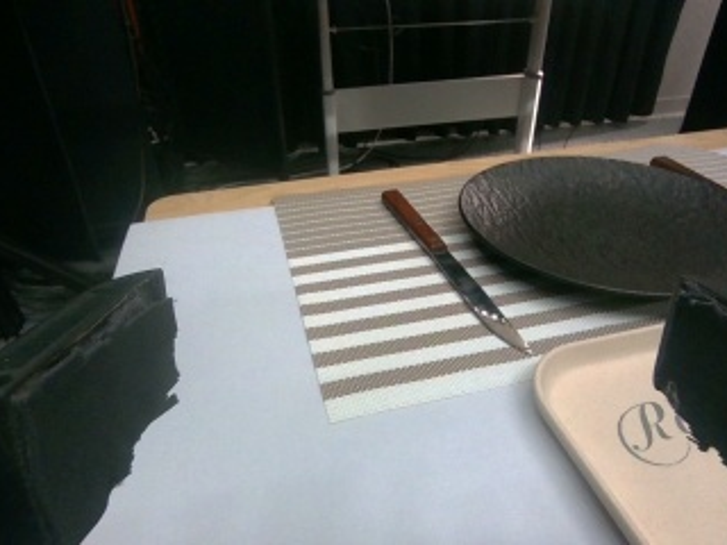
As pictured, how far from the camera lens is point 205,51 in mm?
1646

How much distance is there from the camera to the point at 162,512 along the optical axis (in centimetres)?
19.8

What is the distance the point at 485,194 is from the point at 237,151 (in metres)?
1.580

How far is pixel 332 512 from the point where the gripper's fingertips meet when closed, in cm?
12.2

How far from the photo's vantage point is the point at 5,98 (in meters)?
1.114

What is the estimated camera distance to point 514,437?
0.222m

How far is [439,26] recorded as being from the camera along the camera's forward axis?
1.900 m

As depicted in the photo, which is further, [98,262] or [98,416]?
[98,262]

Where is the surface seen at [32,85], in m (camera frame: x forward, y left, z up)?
(1.098, 0.736, 0.418)

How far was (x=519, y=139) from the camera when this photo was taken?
6.181 feet

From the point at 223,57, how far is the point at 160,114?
0.359 m

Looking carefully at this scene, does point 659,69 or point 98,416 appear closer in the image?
point 98,416

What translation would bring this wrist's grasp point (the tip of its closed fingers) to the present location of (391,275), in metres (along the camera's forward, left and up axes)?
(0.217, -0.008, 0.005)

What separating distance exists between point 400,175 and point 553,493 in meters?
0.380

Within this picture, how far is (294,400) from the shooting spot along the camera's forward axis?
0.244 m

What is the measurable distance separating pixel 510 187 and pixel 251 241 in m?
0.213

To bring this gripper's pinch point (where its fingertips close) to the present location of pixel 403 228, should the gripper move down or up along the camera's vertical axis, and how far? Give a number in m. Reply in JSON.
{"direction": "up", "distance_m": 0.042}

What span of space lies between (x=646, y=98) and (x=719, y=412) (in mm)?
2929

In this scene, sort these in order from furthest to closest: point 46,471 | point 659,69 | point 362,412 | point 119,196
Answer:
1. point 659,69
2. point 119,196
3. point 362,412
4. point 46,471

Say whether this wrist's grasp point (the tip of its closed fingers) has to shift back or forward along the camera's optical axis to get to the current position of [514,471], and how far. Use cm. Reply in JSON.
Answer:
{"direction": "forward", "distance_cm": 9.5}

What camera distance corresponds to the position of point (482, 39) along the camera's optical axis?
79.34 inches

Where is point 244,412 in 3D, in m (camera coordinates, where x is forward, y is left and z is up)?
(0.239, 0.058, -0.068)

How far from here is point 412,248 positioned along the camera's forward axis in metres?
0.358

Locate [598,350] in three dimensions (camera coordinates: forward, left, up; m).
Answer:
(0.253, -0.122, -0.041)

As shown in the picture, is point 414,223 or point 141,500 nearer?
point 141,500

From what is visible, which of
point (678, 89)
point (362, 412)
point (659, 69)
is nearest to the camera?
point (362, 412)

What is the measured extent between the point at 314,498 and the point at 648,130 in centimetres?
274.6
